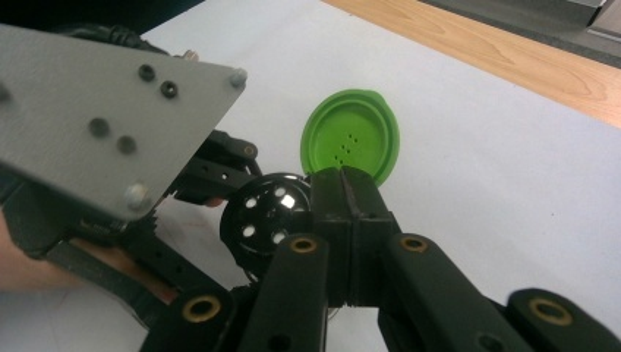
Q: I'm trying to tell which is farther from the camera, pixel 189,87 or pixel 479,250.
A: Pixel 479,250
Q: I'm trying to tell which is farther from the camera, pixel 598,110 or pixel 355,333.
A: Pixel 598,110
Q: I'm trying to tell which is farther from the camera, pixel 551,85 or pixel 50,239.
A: Pixel 551,85
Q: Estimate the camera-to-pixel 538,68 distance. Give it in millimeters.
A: Approx. 312 millimeters
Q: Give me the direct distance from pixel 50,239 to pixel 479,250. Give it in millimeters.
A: Approx. 215 millimeters
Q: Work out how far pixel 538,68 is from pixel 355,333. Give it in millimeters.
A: Approx. 308 millimeters
